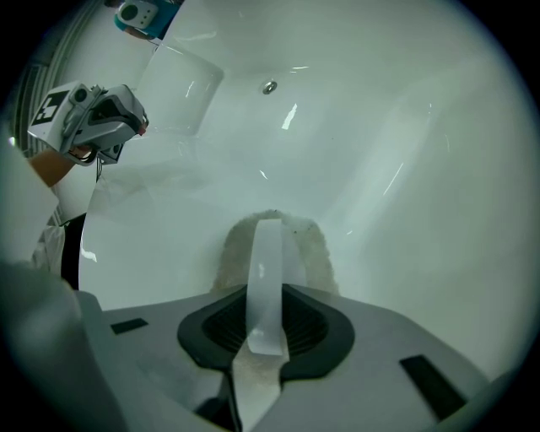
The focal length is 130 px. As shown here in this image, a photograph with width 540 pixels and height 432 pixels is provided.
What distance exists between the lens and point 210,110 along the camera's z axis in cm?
56.7

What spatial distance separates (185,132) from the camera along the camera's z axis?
2.088 ft
